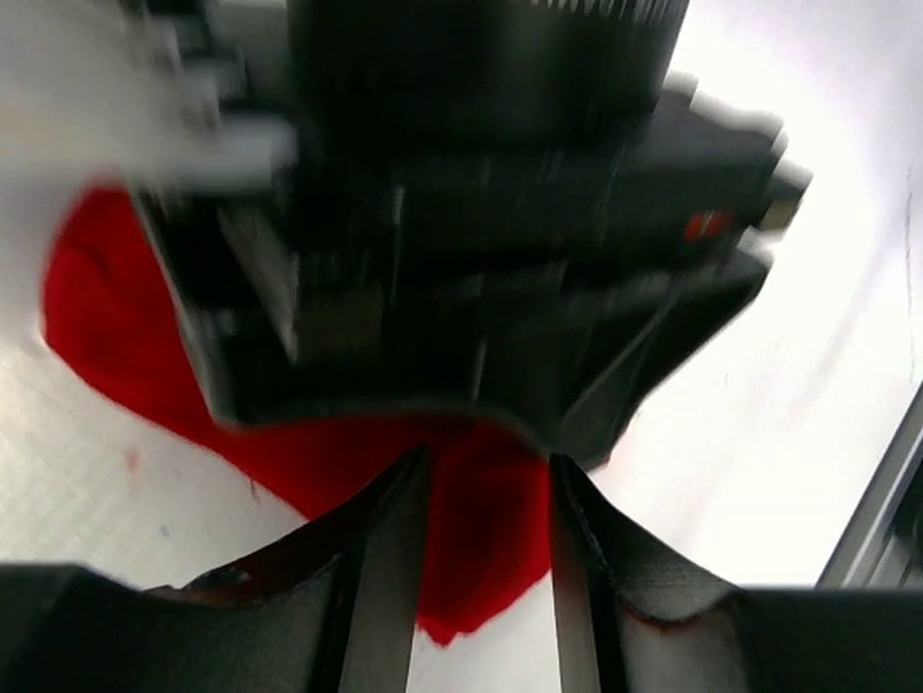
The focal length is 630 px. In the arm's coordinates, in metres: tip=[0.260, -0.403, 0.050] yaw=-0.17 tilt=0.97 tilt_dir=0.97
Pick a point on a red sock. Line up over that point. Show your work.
Red sock: pixel (108, 315)
Going straight down, the gripper lands at: (454, 456)
Offset right in the picture: about -0.077 m
Offset up in the picture: about 0.034 m
Picture right, in the arm's axes = (cos(yaw), sin(yaw)) = (cos(-0.17), sin(-0.17)) = (0.986, -0.169)
Picture up, in the arm's axes = (-sin(yaw), cos(yaw)) = (0.169, 0.986)
Move = offset right * picture right + offset up * picture up = -0.077 * (0.986, -0.169) + 0.034 * (0.169, 0.986) = (-0.070, 0.047) m
Target = tip + move = (0.260, -0.403) + (-0.070, 0.047) = (0.190, -0.356) m
Distance to move = sqrt((-0.070)^2 + 0.047^2) = 0.084 m
Lined up to begin with (within 0.02 m)? 0.084 >= 0.02, so no
